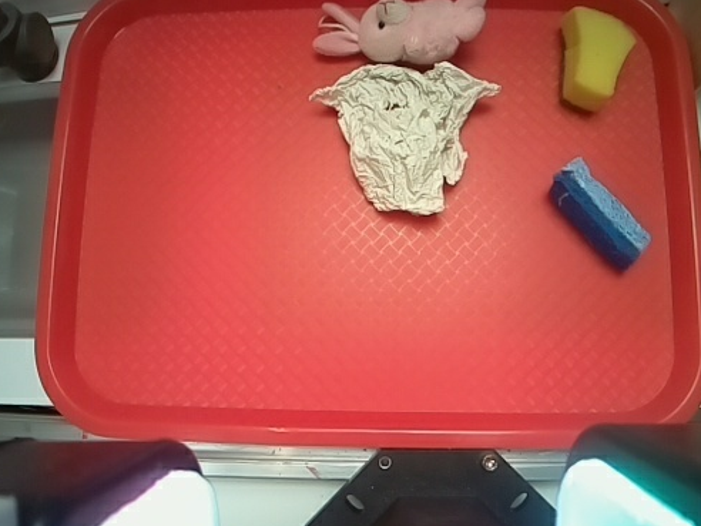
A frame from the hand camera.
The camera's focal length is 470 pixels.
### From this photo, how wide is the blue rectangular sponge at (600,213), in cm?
3.0 centimeters or so.

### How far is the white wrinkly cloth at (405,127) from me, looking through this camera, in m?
Estimated at 0.291 meters.

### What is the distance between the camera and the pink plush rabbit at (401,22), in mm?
Its depth is about 292 millimeters.

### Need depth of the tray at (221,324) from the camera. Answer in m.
Roughly 0.295 meters from the viewpoint.

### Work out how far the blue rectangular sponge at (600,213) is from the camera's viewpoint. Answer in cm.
Its depth is about 27.5 centimeters.

